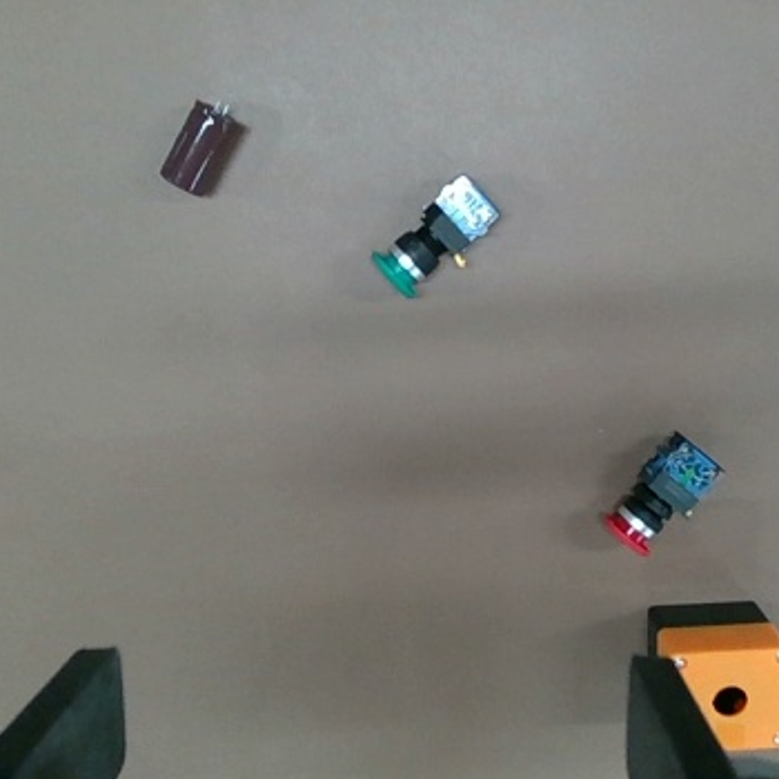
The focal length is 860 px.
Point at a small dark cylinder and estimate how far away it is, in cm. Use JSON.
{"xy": [199, 148], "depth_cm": 51.2}
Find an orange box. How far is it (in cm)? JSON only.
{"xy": [731, 679], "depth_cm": 53.8}
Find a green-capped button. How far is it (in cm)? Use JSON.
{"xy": [437, 234], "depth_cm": 52.2}
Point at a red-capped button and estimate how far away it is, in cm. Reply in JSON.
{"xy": [659, 492], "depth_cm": 55.2}
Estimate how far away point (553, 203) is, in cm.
54.0
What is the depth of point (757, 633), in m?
0.554
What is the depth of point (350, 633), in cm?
60.3
